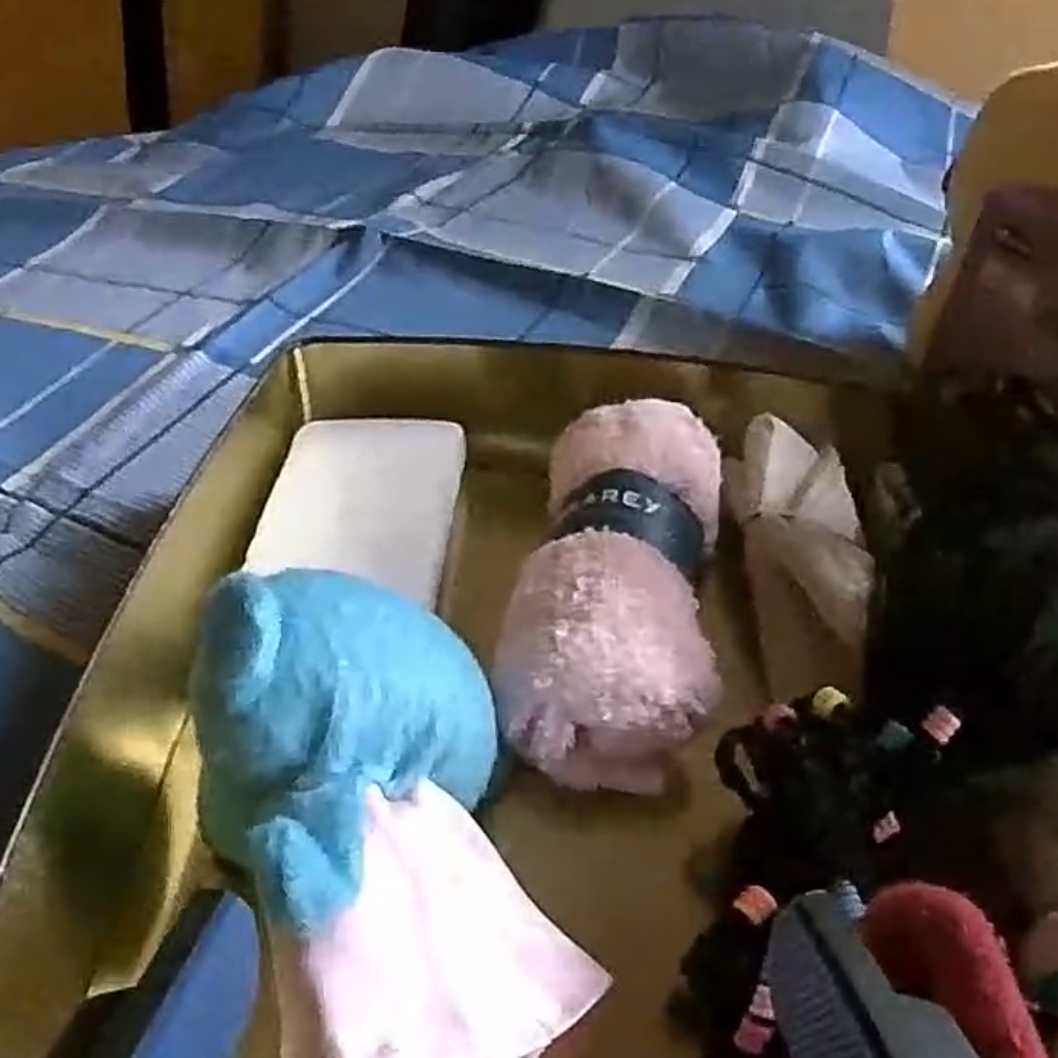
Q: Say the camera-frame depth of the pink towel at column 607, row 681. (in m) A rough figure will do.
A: 0.21 metres
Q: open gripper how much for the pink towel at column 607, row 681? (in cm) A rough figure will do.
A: 5 centimetres
